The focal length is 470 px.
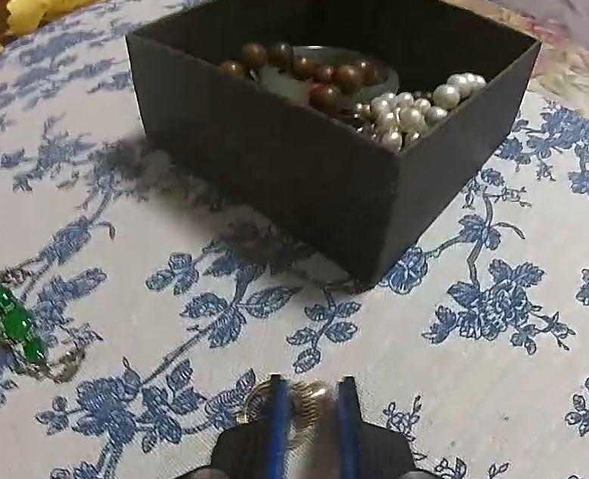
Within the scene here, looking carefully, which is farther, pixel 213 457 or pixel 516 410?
pixel 516 410

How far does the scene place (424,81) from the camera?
0.738 feet

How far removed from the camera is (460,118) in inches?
5.27

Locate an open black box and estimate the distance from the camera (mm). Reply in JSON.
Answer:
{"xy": [315, 160], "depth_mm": 135}

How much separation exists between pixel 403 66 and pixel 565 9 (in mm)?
1885

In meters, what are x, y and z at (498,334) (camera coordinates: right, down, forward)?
(0.068, 0.031, 0.142)

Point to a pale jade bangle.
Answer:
(284, 75)

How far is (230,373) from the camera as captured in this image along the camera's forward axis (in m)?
0.13

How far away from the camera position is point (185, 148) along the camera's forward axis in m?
0.19

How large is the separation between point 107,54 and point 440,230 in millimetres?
248

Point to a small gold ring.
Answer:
(307, 398)

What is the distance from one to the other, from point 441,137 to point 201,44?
12.6cm

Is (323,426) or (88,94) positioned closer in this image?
(323,426)

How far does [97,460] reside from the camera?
11.4 cm

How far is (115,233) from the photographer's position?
17.2 cm

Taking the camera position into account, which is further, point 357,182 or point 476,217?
point 476,217

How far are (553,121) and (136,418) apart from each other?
252mm

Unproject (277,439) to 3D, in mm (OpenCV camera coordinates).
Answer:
(-4, 42, 92)

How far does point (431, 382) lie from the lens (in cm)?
13.1

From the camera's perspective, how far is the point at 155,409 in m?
0.13
